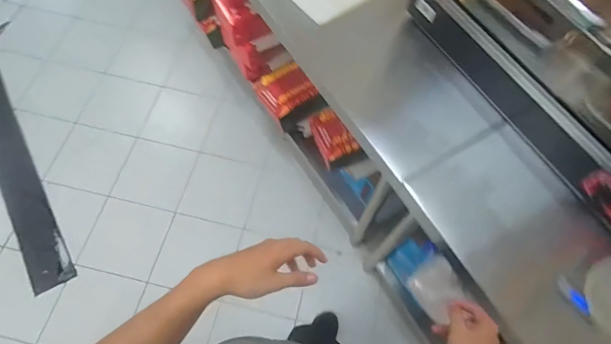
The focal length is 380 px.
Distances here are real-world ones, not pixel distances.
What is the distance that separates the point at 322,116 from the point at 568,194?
737mm

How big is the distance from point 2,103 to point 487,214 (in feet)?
7.581

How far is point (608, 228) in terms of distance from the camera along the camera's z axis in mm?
808

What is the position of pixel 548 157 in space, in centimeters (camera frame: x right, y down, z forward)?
(56.2, -3.3, 87.4)

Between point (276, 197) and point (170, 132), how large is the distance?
629 millimetres

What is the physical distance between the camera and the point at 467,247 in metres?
1.034

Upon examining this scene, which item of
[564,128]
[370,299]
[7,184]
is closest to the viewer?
[564,128]

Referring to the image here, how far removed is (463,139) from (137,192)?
148.1 cm

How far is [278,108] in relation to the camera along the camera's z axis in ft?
4.684

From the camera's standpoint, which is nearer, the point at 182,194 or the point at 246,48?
the point at 246,48

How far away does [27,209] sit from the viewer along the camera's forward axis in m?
1.622

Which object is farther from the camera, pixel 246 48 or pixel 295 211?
pixel 295 211

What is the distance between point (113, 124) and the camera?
76.70 inches

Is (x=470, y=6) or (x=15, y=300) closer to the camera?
(x=470, y=6)

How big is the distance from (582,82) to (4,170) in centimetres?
215.9

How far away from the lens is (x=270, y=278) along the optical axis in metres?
0.466

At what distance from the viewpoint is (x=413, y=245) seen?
1073 mm

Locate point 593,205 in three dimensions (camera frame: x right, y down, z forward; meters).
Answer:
(0.632, 0.074, 0.826)

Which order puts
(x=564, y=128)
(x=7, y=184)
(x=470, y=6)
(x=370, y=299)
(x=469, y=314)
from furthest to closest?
(x=7, y=184)
(x=370, y=299)
(x=470, y=6)
(x=564, y=128)
(x=469, y=314)

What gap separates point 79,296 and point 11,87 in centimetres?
114.5

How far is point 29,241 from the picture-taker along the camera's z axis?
1530 mm

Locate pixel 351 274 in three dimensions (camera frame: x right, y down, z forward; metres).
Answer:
(0.183, 0.404, 1.487)

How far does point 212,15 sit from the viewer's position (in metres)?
1.616
